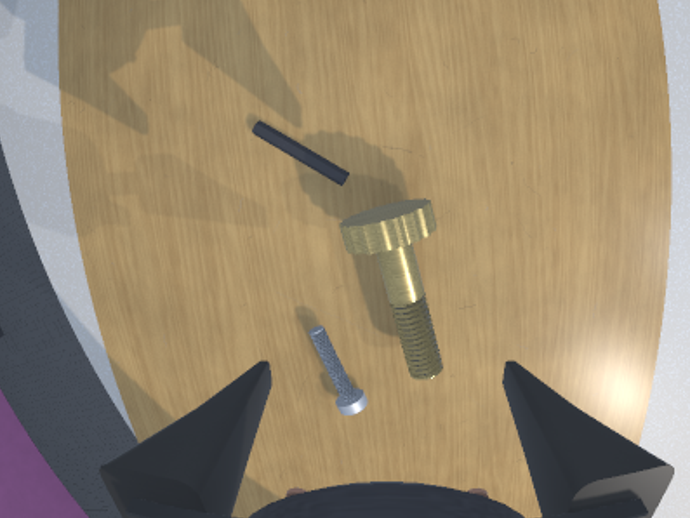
**Camera distance of the bolt seen at (400, 273)? [metres]**
0.223 metres

**Estimate depth: the surface at (327, 226). [metres]**
0.255 metres

**Distance of the surface at (440, 412) from the lens? [metres]**
0.283 metres

**Tell me the distance from the viewpoint to the surface at (46, 358). [metres]**
1.063 metres

